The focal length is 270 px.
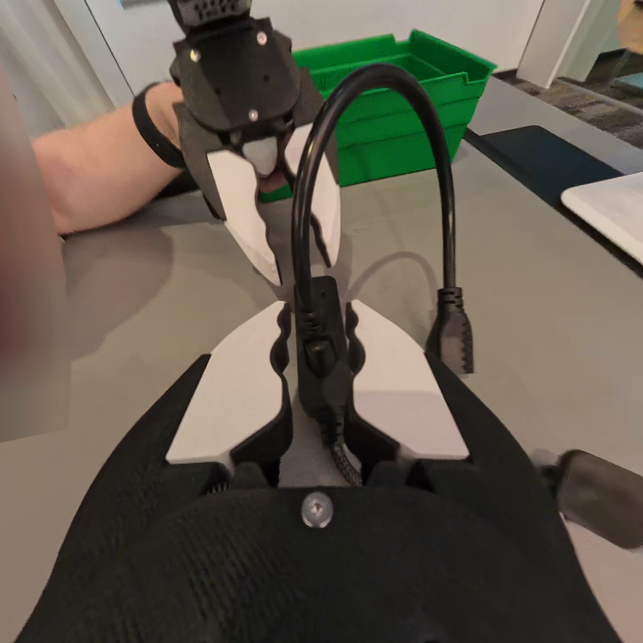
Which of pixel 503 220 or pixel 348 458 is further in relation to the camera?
pixel 503 220

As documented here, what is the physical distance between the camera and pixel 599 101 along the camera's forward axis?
2117 mm

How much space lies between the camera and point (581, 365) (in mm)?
202

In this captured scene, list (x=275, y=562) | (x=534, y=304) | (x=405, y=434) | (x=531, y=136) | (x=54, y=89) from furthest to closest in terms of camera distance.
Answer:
(x=54, y=89) > (x=531, y=136) > (x=534, y=304) > (x=405, y=434) > (x=275, y=562)

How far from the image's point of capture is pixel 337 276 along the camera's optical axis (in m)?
0.27

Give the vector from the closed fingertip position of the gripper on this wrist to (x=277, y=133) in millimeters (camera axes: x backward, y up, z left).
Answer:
(-37, 121, 29)

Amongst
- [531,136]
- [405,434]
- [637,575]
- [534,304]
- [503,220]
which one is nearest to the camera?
[405,434]

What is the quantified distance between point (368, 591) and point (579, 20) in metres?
3.60

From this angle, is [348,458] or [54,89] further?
[54,89]

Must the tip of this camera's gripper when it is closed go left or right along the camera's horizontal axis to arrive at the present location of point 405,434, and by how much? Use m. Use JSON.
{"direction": "right", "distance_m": 0.022}

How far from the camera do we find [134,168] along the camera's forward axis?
291 millimetres

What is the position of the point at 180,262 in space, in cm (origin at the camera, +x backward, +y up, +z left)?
(-30.4, 6.7, 15.9)

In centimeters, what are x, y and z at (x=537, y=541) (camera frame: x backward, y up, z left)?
(-4.9, -4.0, -3.9)

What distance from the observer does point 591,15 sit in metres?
2.07

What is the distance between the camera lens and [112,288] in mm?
289

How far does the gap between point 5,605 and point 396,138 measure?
49.4 cm

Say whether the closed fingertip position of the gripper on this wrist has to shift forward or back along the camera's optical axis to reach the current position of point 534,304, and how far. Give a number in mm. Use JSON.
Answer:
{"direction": "forward", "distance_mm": 90}

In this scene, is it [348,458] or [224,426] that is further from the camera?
[348,458]

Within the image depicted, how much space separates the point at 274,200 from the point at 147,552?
1.225 ft

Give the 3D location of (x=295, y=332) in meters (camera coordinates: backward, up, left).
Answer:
(-0.239, -0.009, 0.023)

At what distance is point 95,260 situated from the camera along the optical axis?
319 mm

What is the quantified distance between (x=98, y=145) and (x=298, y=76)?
0.25 meters

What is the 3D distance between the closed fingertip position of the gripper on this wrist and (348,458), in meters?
0.10

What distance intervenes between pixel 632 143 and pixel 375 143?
8.376ft

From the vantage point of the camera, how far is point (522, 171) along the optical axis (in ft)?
1.15

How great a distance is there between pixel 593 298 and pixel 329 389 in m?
0.24

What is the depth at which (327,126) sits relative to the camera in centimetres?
11.7
